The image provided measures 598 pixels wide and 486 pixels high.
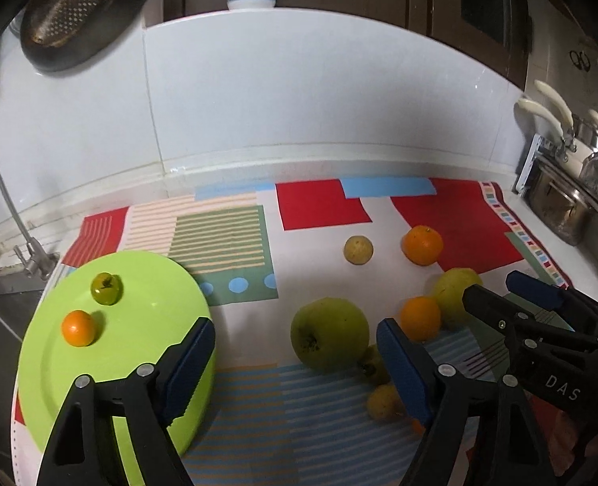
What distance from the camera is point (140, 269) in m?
0.195

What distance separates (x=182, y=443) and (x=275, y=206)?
25.6 cm

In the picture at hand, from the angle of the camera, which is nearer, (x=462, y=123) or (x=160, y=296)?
(x=160, y=296)

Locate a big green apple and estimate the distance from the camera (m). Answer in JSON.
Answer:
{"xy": [329, 332], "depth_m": 0.132}

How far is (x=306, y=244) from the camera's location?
0.250 m

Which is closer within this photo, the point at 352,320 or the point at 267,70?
the point at 352,320

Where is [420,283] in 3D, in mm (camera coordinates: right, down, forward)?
(117, 37, 214)

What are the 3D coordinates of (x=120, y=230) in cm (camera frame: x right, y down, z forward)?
(-23.1, -2.0, 25.6)

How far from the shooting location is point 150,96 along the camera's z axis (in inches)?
8.57

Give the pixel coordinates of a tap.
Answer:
(40, 257)

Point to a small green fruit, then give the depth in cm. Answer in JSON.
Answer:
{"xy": [106, 289], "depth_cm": 16.4}

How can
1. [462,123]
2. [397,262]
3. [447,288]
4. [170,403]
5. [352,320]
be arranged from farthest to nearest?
[462,123]
[397,262]
[447,288]
[352,320]
[170,403]

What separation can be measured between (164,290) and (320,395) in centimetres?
14.7

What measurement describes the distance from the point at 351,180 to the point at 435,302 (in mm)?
210

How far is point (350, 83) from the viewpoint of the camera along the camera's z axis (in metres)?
0.263

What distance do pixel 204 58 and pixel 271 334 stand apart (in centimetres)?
29.7

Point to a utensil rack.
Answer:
(558, 208)

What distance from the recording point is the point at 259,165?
30.5 centimetres

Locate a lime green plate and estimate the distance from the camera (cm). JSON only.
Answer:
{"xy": [147, 304], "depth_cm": 17.7}

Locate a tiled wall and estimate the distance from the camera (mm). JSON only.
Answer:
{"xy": [299, 104], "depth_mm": 274}

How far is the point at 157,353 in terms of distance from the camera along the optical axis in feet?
0.479

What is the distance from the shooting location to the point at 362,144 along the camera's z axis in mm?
327

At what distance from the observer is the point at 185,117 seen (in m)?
0.251
